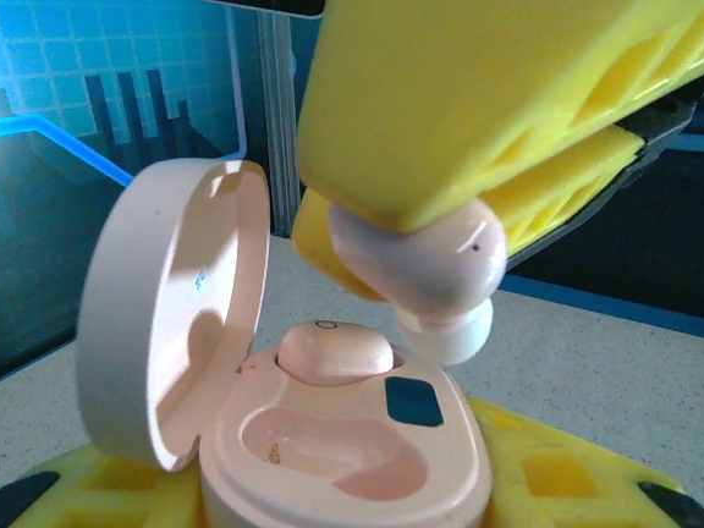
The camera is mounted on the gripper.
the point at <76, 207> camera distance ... 57 centimeters
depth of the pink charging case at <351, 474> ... 6 centimeters
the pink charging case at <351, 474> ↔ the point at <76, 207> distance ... 61 centimeters
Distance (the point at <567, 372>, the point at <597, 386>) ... 3 centimeters
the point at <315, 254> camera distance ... 6 centimeters
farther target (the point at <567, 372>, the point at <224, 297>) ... the point at <567, 372>
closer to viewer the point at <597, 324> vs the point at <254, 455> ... the point at <254, 455>
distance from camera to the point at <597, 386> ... 48 centimeters
